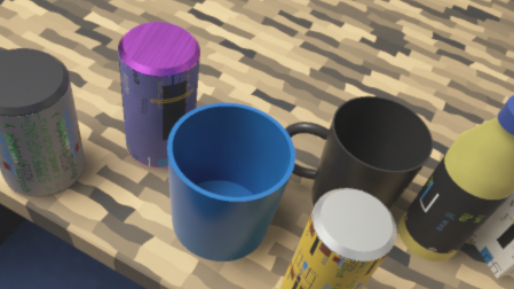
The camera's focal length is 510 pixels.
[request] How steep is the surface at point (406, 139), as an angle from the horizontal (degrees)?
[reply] 87°
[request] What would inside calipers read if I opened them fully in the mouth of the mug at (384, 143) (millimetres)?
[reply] 80 millimetres
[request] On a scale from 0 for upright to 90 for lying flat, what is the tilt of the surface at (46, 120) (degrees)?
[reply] 0°
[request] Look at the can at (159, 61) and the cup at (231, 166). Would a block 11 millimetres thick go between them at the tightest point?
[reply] Yes
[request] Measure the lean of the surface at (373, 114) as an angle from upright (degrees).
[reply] 2°
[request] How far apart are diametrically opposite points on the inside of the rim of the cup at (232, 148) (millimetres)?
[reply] 90 millimetres
